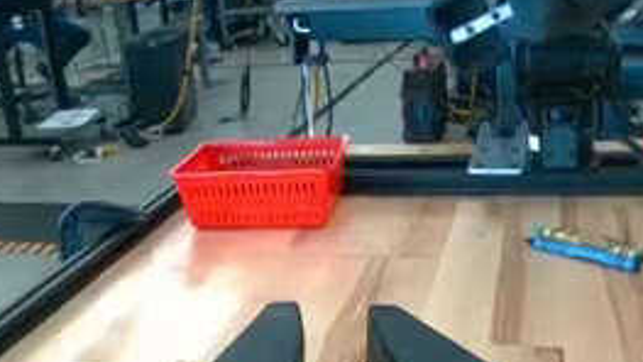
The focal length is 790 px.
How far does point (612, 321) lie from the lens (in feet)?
1.671

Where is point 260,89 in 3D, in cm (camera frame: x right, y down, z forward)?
(-40.9, -59.4, 517.2)

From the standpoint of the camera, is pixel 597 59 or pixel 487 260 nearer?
pixel 487 260

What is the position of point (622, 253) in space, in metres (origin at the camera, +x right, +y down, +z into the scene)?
(0.216, 0.053, 0.587)

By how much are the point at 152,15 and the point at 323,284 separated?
16.311ft

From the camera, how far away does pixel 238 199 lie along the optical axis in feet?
2.320

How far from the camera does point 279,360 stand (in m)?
0.085

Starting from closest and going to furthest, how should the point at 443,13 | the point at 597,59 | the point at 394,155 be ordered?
the point at 443,13 → the point at 597,59 → the point at 394,155

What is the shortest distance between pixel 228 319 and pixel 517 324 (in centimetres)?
19.4

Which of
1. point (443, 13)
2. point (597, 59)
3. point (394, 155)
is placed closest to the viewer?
point (443, 13)

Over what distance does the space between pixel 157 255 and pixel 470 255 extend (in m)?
0.261

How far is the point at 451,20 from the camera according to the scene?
0.589 metres

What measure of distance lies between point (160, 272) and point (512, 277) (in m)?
0.275

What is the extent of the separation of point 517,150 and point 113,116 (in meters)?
4.104

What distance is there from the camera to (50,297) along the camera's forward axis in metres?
0.583

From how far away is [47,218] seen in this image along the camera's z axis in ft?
11.012

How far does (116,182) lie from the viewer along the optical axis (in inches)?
145.87

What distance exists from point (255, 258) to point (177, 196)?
17.1cm

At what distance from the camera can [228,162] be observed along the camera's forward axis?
0.809 m

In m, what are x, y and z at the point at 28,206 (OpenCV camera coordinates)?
(-1.344, 0.118, 3.527)

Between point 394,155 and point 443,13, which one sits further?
point 394,155

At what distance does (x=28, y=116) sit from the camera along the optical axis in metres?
4.630

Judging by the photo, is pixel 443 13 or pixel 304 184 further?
pixel 304 184
